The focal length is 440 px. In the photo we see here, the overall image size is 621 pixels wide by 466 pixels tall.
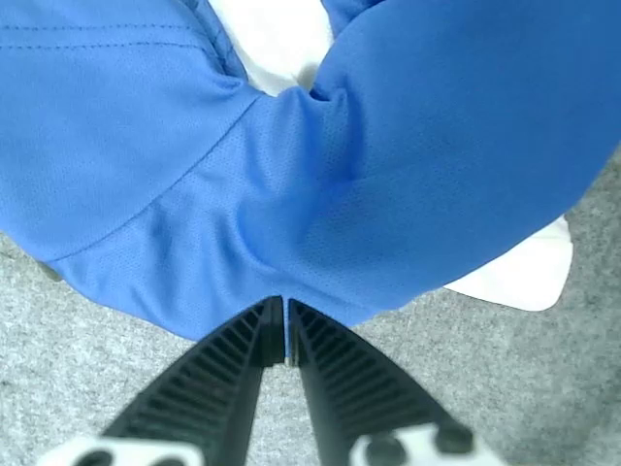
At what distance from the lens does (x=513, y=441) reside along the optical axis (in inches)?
9.56

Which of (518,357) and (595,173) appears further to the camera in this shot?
(518,357)

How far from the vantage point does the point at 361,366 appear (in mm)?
99

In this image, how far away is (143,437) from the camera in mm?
81

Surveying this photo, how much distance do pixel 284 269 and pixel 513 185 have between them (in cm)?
7.8

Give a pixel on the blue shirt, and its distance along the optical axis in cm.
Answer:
(388,146), 12.5 cm

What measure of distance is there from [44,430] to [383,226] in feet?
0.822

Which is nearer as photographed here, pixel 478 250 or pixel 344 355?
pixel 344 355

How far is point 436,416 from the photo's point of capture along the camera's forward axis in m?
0.084

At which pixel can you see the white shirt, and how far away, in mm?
[525,277], 183 mm

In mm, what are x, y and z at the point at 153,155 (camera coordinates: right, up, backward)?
(-56, 28, -159)

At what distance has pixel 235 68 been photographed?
0.151m

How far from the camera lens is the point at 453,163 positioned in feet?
0.422

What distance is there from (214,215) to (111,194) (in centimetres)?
3.8

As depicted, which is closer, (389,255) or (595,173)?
(389,255)

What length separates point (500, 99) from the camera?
5.03 inches

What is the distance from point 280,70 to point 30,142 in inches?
3.57

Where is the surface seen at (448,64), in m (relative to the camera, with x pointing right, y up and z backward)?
(0.038, 0.046, -0.121)

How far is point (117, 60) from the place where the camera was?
0.491 ft
